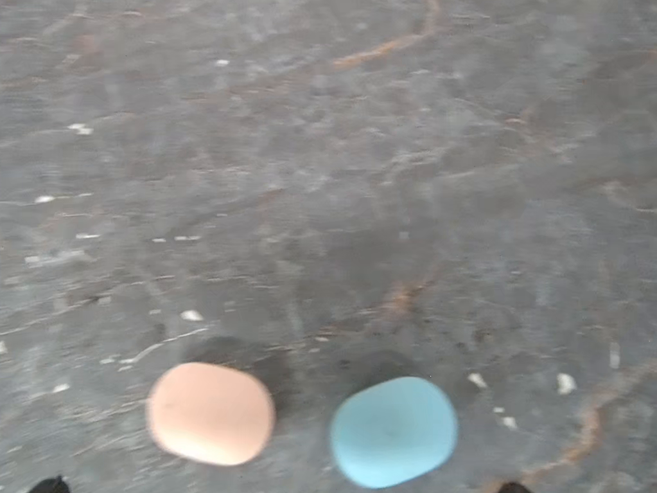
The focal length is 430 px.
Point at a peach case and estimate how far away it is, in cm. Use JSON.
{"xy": [211, 414], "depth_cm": 20.5}
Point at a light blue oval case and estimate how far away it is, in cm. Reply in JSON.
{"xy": [392, 432], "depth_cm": 20.5}
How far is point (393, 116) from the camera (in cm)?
29.6
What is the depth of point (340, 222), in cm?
26.8
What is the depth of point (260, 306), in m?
0.249
